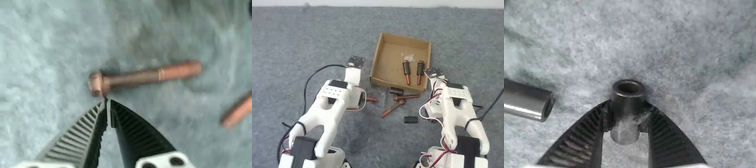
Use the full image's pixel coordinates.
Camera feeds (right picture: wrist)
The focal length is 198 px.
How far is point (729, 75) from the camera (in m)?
0.11
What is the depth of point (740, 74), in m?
0.11
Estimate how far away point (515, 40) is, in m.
0.10
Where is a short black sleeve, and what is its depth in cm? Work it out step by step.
Position in the image: (626, 125)
Opposite edges: (630, 144), (633, 80)
Apparent size = √((633 − 630)² + (144 − 80)²) = 64 px
Physical size ≈ 3.7 cm
Depth = focal length × physical size / apparent size = 198 × 3.7 / 64 = 11.4 cm
